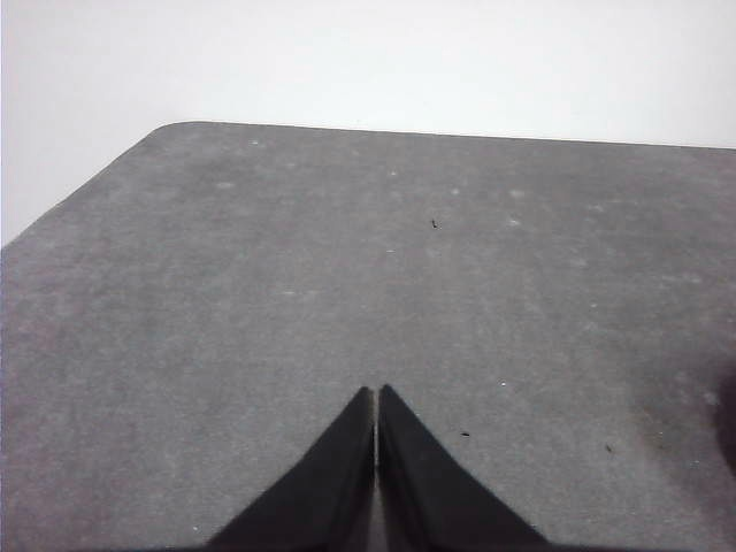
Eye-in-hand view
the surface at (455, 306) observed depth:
37.3 cm
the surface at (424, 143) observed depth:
68.5 cm
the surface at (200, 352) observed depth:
31.8 cm
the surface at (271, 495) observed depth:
7.8 cm
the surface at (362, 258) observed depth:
42.4 cm
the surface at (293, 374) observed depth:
30.5 cm
